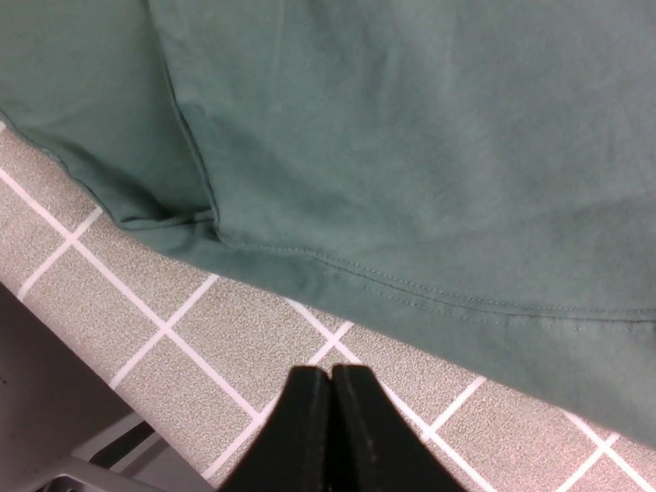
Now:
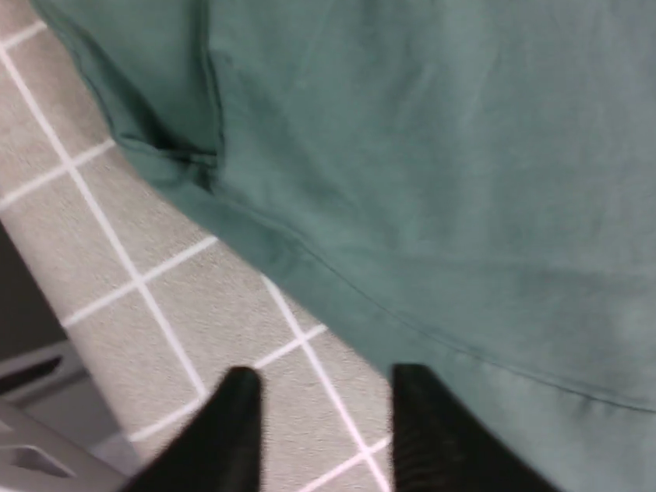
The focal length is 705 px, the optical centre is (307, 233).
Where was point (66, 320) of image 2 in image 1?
[112, 382]
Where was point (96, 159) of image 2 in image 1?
[93, 226]
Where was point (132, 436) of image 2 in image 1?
[204, 474]
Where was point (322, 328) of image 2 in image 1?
[348, 324]
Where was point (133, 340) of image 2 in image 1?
[175, 384]
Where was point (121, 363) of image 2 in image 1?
[171, 409]
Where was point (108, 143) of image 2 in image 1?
[101, 207]
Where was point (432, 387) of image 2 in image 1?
on the gripper
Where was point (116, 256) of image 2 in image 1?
[138, 310]
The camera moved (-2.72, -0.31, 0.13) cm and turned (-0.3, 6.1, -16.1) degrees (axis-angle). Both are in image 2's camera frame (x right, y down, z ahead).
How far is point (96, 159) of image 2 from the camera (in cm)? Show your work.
In image 1: (93, 226)
Lens distortion: small
Without the rotation = (93, 226) rotated by (0.3, -6.1, 16.1) degrees = (20, 150)
Shift in x = 20 - 96 = -76 px
Pixels from centre = 20 - 307 = -287 px
Depth = (focal length * move right - pixels from centre * move ahead) / shift = (705 * (-2.72) - (-287) * 0.13) / (-76) = (-1917.6 - (-37.31)) / (-76) = -1880.29 / (-76) = 24.7 cm
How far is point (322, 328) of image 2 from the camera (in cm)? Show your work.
In image 1: (348, 324)
Lens distortion: small
Without the rotation = (348, 324) rotated by (0.3, -6.1, 16.1) degrees = (247, 318)
Shift in x = 247 - 322 = -75 px
Pixels from centre = 247 - 307 = -60 px
Depth = (focal length * move right - pixels from centre * move ahead) / shift = (705 * (-2.72) - (-60) * 0.13) / (-75) = (-1917.6 - (-7.8)) / (-75) = -1909.8 / (-75) = 25.5 cm
